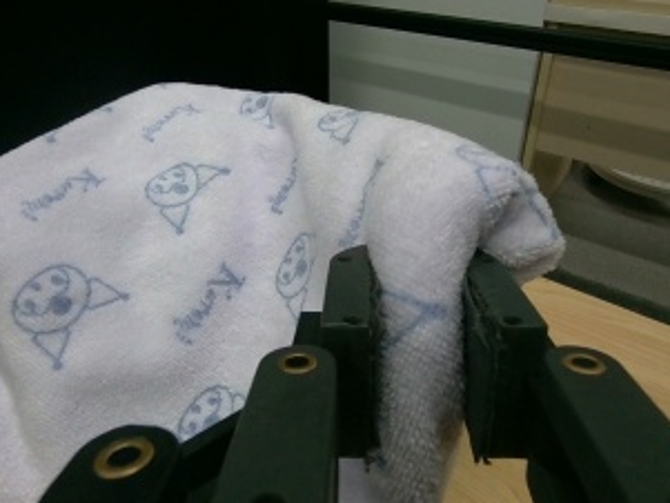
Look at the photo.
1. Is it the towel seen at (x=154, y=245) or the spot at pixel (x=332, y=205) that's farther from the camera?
The towel seen at (x=154, y=245).
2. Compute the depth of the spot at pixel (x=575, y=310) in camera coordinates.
18.0 inches.
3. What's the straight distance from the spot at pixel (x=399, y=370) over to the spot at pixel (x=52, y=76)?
37.7 inches.
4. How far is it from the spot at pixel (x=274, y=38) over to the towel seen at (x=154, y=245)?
45.3 inches.
